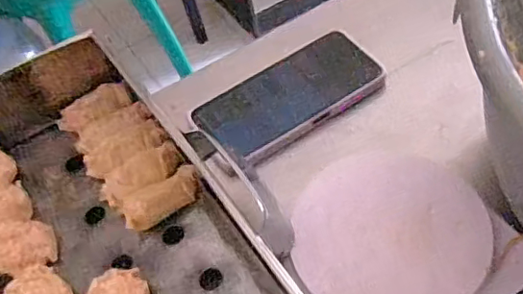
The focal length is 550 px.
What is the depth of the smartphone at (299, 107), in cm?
48.2
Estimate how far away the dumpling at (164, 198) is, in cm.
40.4
